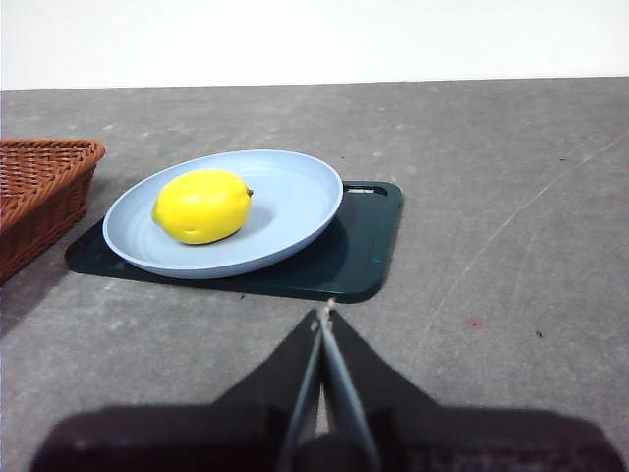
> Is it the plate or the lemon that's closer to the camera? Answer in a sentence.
Depth-wise, of the plate and the lemon, the nearer is the lemon.
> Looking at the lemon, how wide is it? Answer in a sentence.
To fit around the lemon, the fingers should spread 7.4 cm.
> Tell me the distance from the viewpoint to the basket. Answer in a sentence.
In this image, the depth of the basket is roughly 37.6 cm.
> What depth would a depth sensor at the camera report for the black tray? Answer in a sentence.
By my estimate, the black tray is 33.5 cm from the camera.
